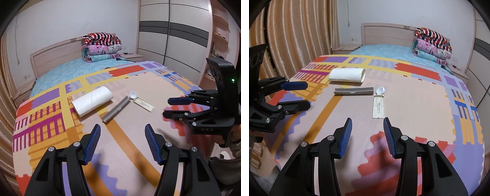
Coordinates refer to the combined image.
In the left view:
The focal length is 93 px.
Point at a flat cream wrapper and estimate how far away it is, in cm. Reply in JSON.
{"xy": [143, 103], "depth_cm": 24.9}
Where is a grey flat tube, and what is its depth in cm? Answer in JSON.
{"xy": [115, 109], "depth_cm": 21.5}
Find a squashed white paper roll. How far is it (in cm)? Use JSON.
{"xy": [92, 101], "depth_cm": 20.7}
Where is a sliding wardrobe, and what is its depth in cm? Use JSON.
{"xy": [173, 33], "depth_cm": 119.5}
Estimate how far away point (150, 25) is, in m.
1.466
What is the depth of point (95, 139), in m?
0.094
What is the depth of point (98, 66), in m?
1.157
